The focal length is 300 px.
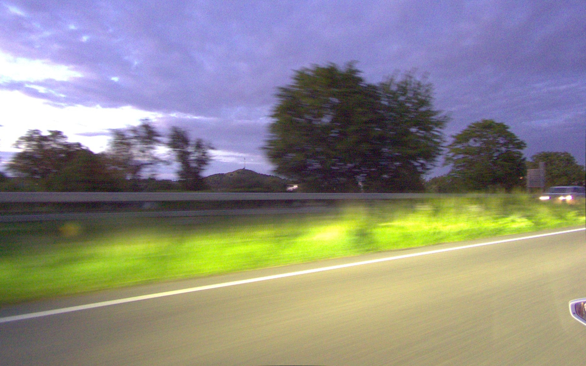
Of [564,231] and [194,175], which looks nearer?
[564,231]

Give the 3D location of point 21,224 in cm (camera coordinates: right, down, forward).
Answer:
(-510, 71, 561)

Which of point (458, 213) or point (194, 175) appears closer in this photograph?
point (458, 213)

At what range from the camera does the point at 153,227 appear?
219 inches

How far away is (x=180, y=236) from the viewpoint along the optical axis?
5833 millimetres

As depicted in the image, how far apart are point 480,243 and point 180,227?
738 centimetres

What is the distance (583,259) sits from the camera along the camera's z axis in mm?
6342

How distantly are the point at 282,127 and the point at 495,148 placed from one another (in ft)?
116

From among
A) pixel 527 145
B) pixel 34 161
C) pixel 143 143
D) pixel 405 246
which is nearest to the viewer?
pixel 405 246

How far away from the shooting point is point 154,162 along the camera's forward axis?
29.9 meters

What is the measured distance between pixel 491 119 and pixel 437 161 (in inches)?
586

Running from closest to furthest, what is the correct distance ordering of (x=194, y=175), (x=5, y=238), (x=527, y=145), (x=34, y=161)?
(x=5, y=238) → (x=194, y=175) → (x=527, y=145) → (x=34, y=161)

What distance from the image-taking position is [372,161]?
2560 cm

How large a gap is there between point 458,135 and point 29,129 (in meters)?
71.2

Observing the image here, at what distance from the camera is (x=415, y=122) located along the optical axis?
1019 inches

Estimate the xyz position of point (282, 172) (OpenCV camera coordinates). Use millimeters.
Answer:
(-1025, -987, 24152)

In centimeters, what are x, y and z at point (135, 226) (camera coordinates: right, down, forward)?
(-292, 72, 550)

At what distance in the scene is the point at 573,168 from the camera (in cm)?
6255

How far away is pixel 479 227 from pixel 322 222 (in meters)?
4.99

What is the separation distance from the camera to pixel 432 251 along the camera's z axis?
671cm

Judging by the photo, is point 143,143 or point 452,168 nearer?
point 143,143

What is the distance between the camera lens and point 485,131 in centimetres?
4111

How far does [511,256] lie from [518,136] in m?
37.2
